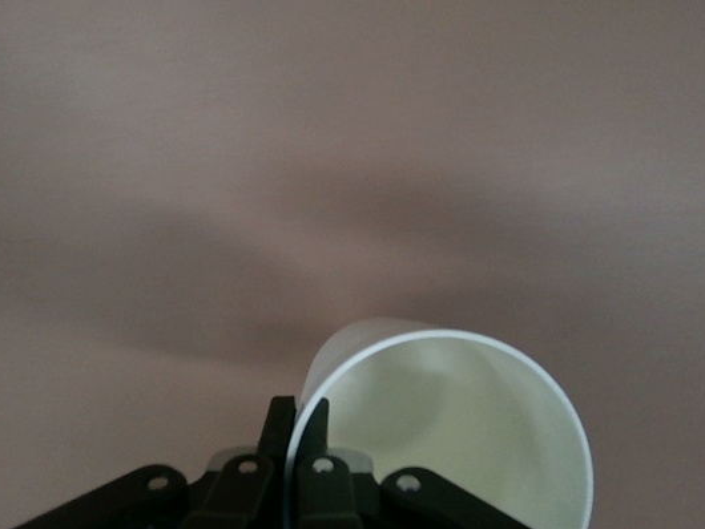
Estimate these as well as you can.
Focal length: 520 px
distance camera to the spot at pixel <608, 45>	26.1 centimetres
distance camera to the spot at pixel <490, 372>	19.1 centimetres
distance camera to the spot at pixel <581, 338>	29.4 centimetres
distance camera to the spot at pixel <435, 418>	21.3 centimetres
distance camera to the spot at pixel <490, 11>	25.2 centimetres
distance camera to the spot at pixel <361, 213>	26.8 centimetres
